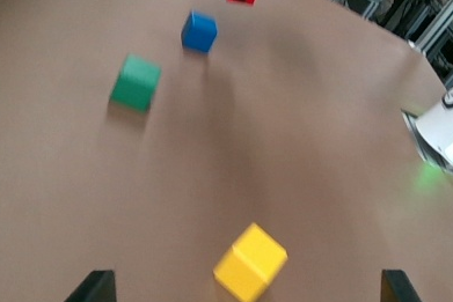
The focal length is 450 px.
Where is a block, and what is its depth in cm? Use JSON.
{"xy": [255, 259], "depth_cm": 45.3}
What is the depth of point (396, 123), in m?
1.044
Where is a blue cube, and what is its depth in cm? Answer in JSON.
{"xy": [201, 29], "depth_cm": 79.6}
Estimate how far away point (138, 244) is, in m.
0.457
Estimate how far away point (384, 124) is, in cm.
100.3
